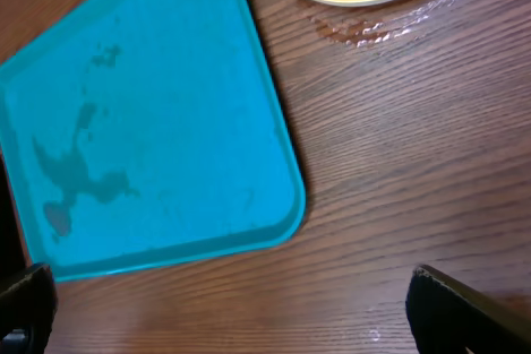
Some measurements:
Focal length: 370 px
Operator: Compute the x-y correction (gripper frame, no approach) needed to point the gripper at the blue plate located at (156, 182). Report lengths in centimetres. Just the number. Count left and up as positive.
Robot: 8.1, -12.6
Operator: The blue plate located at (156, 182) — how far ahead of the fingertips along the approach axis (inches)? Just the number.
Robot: 10.7
